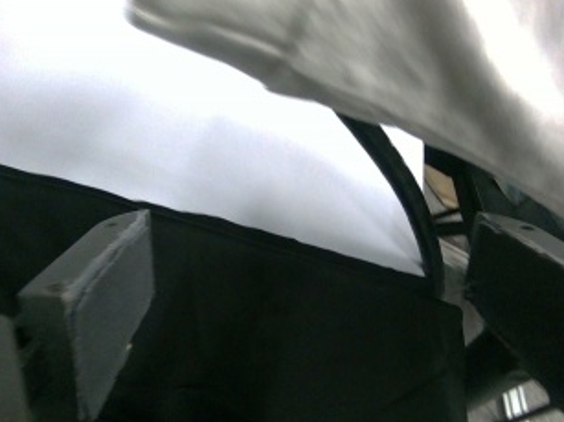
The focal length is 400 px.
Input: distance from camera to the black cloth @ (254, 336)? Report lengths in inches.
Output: around 5.8 in
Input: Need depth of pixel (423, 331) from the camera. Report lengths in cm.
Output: around 18.3 cm
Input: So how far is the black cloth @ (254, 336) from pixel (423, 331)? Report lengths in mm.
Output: around 83 mm
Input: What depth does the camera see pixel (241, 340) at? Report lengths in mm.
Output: around 144 mm
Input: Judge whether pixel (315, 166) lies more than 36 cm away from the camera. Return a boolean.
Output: false
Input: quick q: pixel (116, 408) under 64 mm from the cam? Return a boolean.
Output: false
